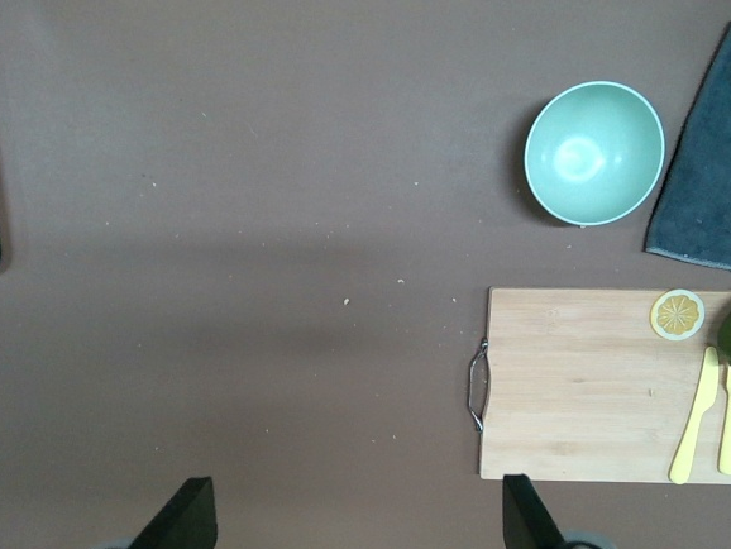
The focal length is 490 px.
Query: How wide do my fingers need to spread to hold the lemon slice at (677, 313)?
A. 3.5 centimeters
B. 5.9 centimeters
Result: B
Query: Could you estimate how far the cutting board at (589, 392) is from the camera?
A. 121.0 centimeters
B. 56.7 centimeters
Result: B
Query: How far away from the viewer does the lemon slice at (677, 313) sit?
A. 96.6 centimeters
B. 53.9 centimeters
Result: B
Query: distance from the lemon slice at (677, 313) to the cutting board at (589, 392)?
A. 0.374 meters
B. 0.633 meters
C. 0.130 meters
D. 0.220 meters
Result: C
